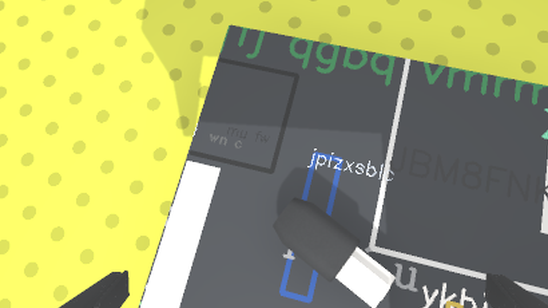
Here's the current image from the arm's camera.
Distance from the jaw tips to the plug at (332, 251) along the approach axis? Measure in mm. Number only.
6
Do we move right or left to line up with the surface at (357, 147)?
right
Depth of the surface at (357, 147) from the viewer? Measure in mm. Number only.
165
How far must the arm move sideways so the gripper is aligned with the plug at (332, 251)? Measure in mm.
right 8
